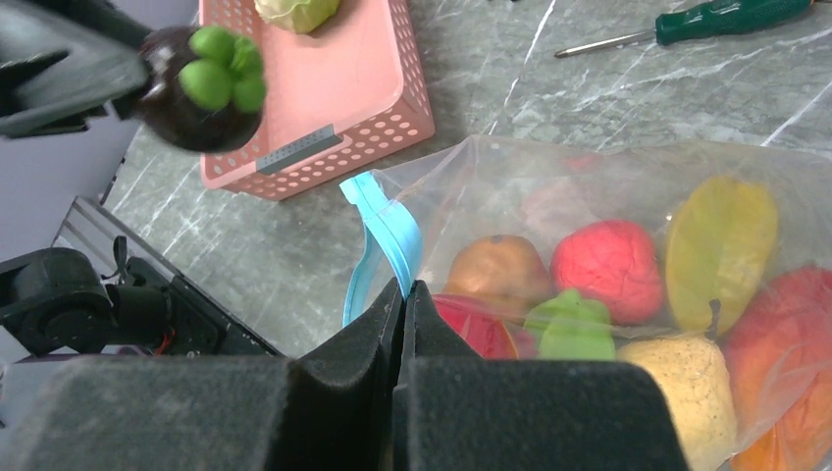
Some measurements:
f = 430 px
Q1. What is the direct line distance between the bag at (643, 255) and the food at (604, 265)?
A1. 2.2 cm

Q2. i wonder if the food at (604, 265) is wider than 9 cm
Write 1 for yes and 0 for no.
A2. 0

